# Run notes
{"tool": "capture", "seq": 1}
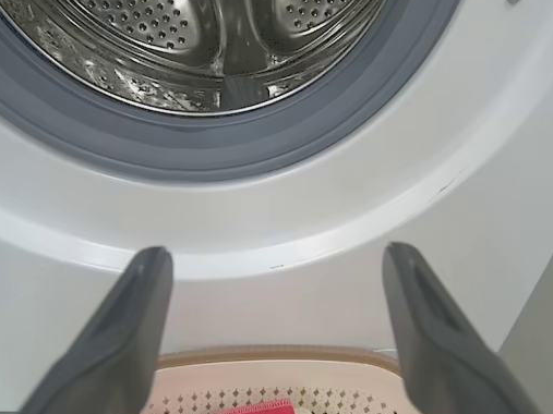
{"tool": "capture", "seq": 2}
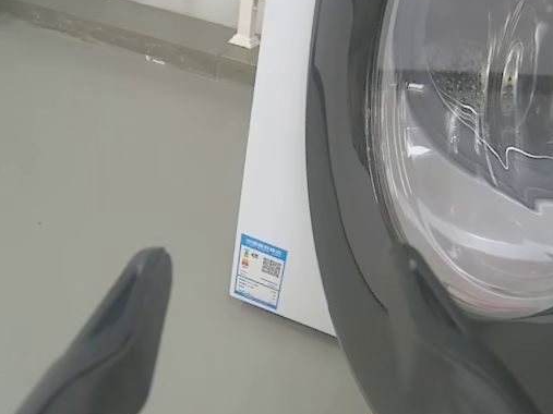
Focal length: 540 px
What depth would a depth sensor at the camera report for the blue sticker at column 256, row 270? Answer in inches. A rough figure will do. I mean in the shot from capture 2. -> The depth is 28 inches.
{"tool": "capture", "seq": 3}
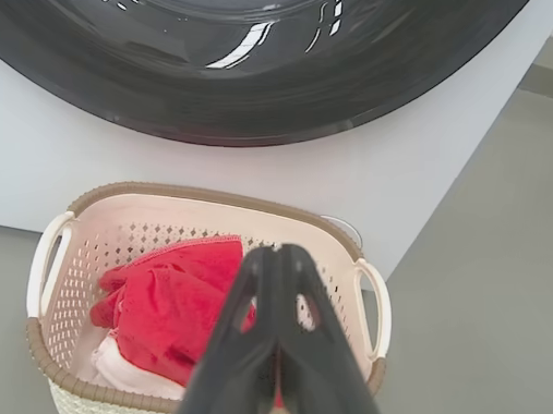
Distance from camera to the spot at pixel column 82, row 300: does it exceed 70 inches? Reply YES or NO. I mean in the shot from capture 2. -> NO
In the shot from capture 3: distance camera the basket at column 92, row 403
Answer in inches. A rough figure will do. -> It's about 15 inches away.
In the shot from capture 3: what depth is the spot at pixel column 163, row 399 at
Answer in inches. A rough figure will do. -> That's 15 inches.
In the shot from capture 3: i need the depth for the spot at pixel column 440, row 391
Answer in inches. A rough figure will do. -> Looks like 23 inches.
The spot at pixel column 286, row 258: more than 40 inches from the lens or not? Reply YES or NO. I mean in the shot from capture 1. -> NO
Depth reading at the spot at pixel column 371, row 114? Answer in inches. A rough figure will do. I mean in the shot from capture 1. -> Looks like 14 inches.
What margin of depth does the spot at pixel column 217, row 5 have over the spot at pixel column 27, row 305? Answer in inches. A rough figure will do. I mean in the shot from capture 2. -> Roughly 27 inches farther from the camera.
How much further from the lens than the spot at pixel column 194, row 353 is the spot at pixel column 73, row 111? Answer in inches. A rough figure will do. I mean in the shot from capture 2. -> It's 19 inches deeper.
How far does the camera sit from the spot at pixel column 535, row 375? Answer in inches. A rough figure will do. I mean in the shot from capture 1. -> Roughly 24 inches.
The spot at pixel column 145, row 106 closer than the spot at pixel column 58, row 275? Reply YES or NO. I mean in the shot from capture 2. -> NO
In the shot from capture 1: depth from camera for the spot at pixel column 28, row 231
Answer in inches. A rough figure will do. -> Looks like 15 inches.
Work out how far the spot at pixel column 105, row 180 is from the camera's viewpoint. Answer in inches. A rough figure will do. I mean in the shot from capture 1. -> That's 14 inches.
